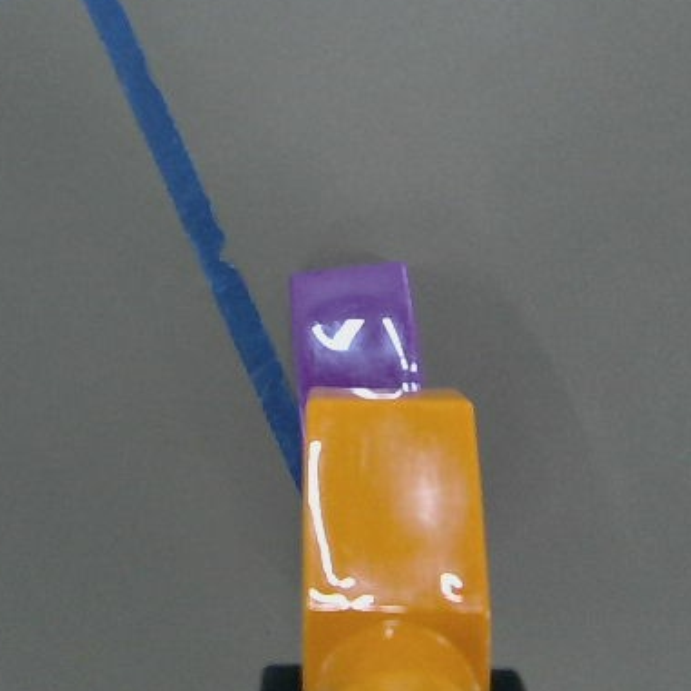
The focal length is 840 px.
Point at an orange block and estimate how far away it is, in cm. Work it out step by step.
Position in the image: (396, 590)
Endpoints: (303, 544), (483, 544)
Span in the image = 483 - 303 = 180 px
Real span: about 3.2 cm
Distance from the camera = focal length * real span / span in the image = 840 * 3.2 / 180 = 14.9 cm
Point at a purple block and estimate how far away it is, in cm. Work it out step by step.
Position in the image: (354, 330)
Endpoints: (292, 339), (417, 324)
Span in the image = sqrt((417 - 292)^2 + (339 - 324)^2) = 126 px
Real span: about 3.2 cm
Distance from the camera = focal length * real span / span in the image = 840 * 3.2 / 126 = 21.3 cm
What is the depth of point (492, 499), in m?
0.230
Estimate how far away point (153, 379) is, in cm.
23.7
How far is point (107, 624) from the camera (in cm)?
23.5
